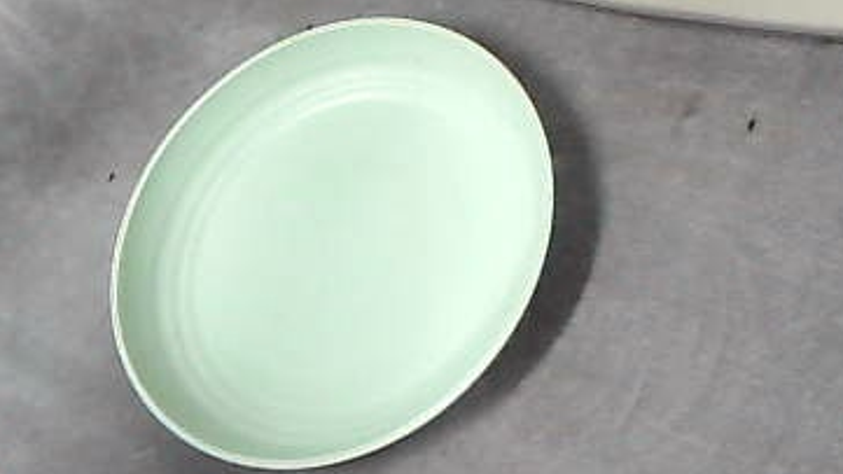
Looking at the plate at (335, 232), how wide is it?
19.6 centimetres or so.

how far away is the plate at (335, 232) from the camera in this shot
Maybe 44.6 centimetres.

